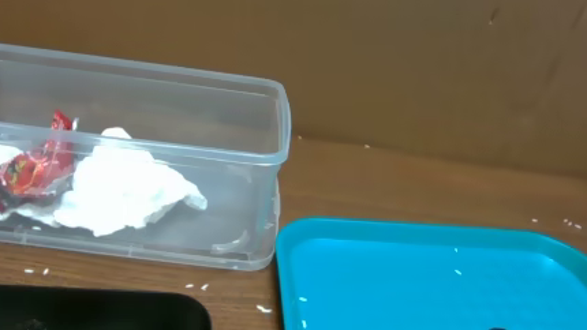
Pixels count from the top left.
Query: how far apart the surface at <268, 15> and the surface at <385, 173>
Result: Roughly 243 mm.
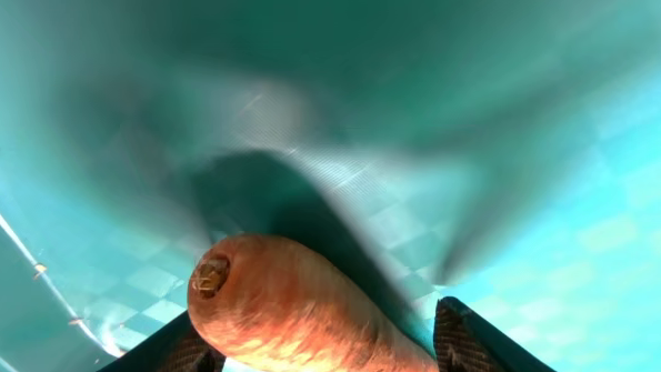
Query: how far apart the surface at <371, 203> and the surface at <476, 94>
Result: Roughly 31 mm.
